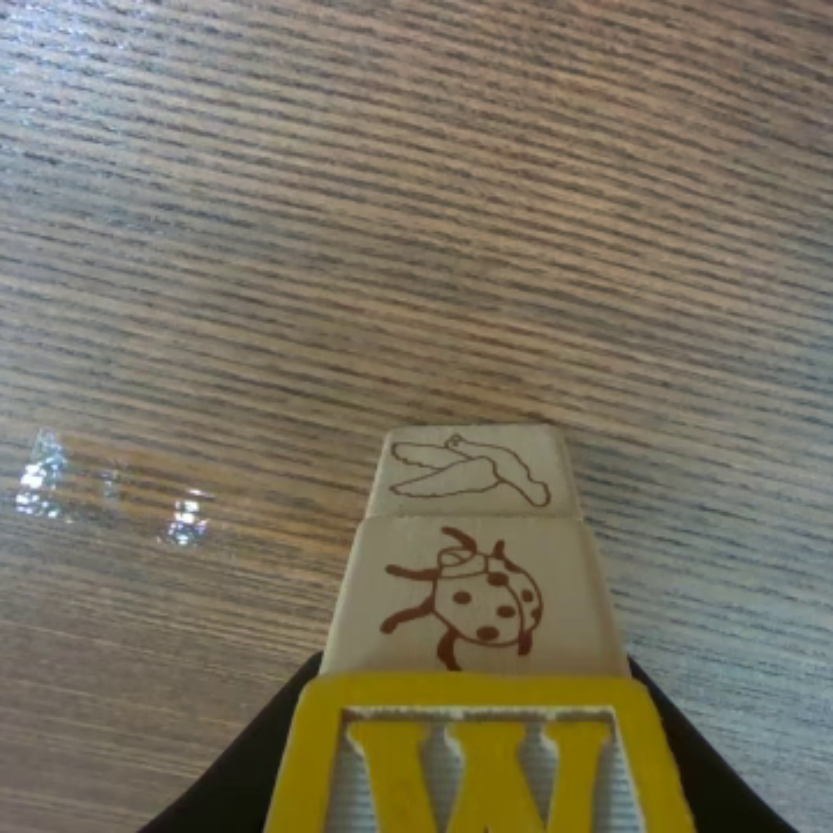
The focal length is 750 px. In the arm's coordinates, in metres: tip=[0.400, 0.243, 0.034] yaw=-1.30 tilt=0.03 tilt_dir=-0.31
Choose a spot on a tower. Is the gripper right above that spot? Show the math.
Tower: at (470, 605)
Where the gripper would land: (470, 515)
Offset right in the image ≈ 0.000 m
Offset up in the image ≈ 0.022 m, ignoring height (the point only appears below the landing spot because of the viewpoint)
Image right, in the arm's axes = (cos(yaw), sin(yaw)) = (cos(-1.30), sin(-1.30)) = (0.267, -0.964)
Image up, in the arm's axes = (-sin(yaw), cos(yaw)) = (0.964, 0.267)
Move = offset right × image right + offset up × image up = 0.000 × (0.267, -0.964) + 0.022 × (0.964, 0.267) = (0.021, 0.006) m
Goal = tip + move = (0.400, 0.243) + (0.021, 0.006) = (0.421, 0.249) m
Distance to move = √(0.021² + 0.006²) = 0.022 m
Lined up (within 0.02 m)? 0.022 ≥ 0.02, so no
